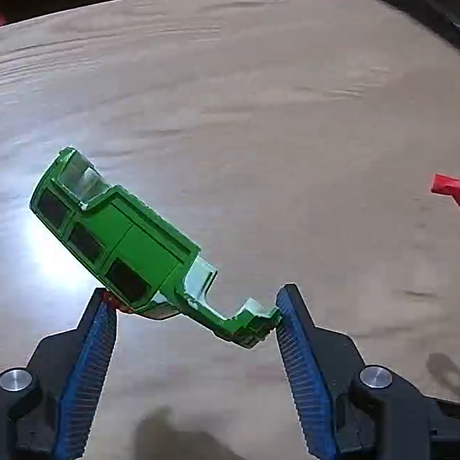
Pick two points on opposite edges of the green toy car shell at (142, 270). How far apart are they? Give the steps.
Real size ~ 2.5 cm
Endpoints: (117, 303), (176, 228)
Apparent size = sqrt((176 - 117)**2 + (303 - 228)**2) = 95 px
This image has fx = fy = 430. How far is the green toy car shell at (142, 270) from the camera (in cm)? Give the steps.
Depth = focal length * real size / apparent size = 430 * 2.5 / 95 = 11.3 cm
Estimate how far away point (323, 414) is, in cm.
7.0
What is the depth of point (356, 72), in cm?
38.2
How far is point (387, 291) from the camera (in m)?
0.23
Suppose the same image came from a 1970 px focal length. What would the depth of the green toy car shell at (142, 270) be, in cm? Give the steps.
Depth = focal length * real size / apparent size = 1970 * 2.5 / 95 = 51.8 cm
